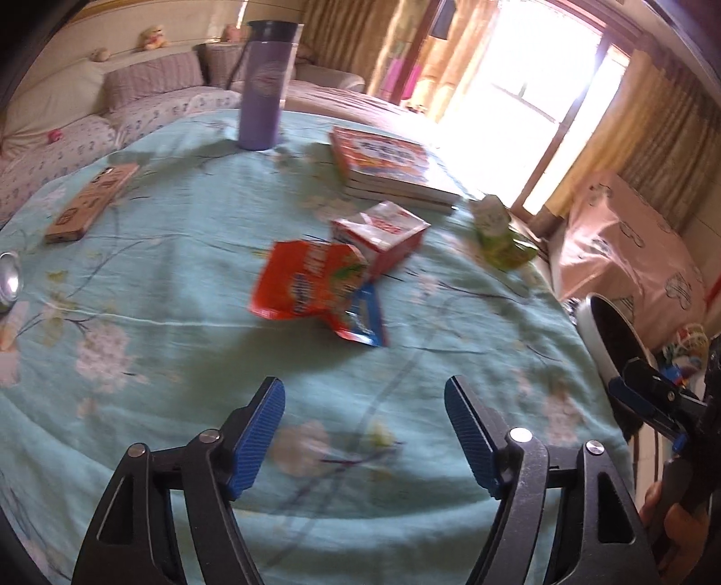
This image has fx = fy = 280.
Prompt: how far is it the purple bottle at (x=263, y=90) to the floral tablecloth at (x=180, y=360)
In meters, please. No need to be exact. Use a full sentence.
Response: As the crow flies, the purple bottle at (x=263, y=90) to the floral tablecloth at (x=180, y=360) is 0.34 meters.

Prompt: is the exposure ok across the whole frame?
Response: No, the window at upper right is blown out to white.

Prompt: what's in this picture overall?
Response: A gripper's open jaws face a cloth-covered table holding packets, boxes and a tall bottle, with a sofa and a bright window behind.

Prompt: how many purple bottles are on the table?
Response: Just one

